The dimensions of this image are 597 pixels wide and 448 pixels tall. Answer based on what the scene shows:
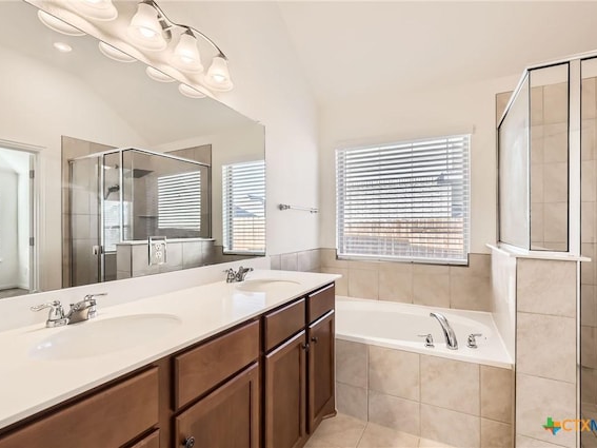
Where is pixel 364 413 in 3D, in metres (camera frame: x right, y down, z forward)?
(0.43, 1.23, 2.06)

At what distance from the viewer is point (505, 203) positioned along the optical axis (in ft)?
7.62

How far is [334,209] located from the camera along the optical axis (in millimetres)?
3220

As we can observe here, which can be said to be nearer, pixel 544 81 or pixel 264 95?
pixel 544 81

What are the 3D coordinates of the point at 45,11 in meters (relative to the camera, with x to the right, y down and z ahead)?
(-0.92, -0.77, 1.14)

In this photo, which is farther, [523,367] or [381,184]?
[381,184]

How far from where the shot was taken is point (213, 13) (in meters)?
1.93

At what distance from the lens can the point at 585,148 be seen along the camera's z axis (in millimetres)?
2153

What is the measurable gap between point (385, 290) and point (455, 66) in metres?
1.99

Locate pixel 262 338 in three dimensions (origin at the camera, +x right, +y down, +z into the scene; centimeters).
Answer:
(-15, 48, 131)

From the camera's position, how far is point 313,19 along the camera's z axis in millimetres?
2521

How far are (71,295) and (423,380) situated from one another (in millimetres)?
1904

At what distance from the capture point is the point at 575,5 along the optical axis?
211 cm

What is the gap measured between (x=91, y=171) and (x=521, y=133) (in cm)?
231

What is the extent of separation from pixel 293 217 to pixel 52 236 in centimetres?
182

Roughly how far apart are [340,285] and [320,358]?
139cm

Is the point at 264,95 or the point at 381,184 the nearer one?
the point at 264,95

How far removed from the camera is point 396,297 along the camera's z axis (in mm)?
2912

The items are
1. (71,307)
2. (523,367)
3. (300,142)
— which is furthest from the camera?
(300,142)

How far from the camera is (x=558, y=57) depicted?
7.73 feet

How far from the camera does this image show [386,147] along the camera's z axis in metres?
3.00

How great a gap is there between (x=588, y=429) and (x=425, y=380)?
80cm

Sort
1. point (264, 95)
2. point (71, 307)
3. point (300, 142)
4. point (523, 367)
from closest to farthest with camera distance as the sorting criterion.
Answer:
1. point (71, 307)
2. point (523, 367)
3. point (264, 95)
4. point (300, 142)
